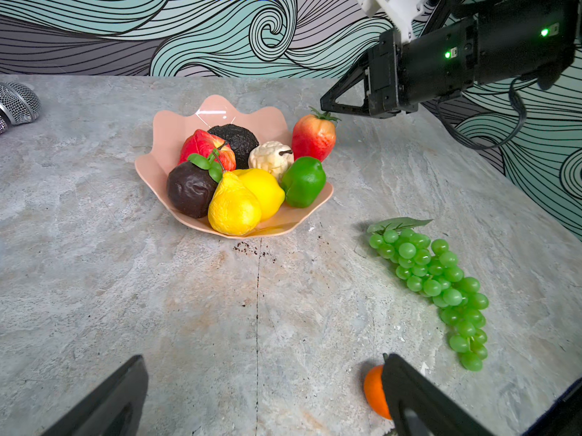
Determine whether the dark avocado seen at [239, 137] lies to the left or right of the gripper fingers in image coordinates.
left

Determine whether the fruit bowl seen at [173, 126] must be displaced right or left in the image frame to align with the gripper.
right

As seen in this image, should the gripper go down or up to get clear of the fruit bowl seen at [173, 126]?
down

